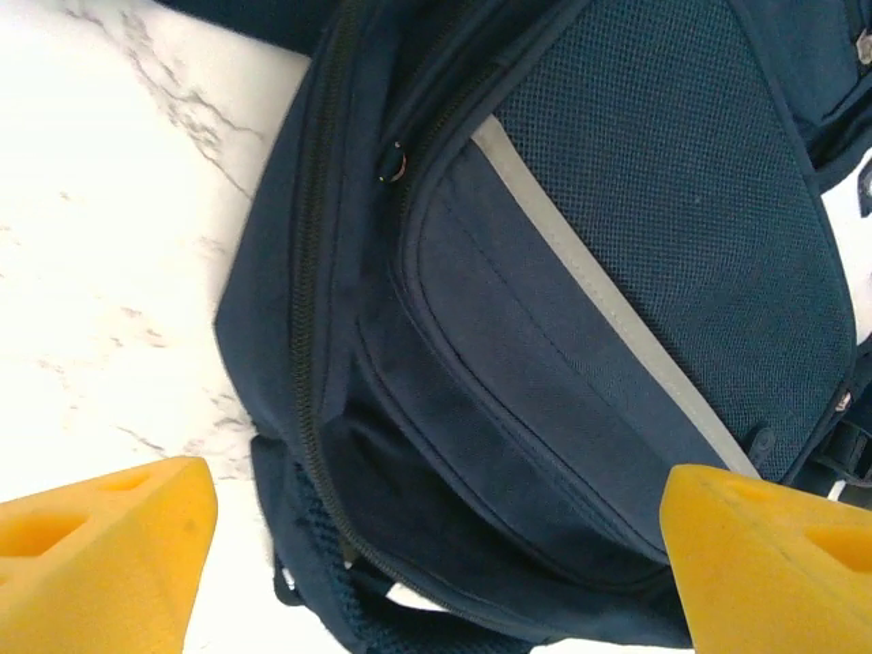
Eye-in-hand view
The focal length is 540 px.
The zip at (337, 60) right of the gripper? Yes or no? No.
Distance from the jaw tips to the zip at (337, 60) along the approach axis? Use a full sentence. The approach-axis offset between the TCP and the zip at (337, 60) is 0.099 metres.
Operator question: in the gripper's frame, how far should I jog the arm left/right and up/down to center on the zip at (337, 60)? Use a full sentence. In the gripper's own frame, pointing the fingers straight at the zip at (337, 60) calls for a shift of 0.030 metres to the left and 0.073 metres up.
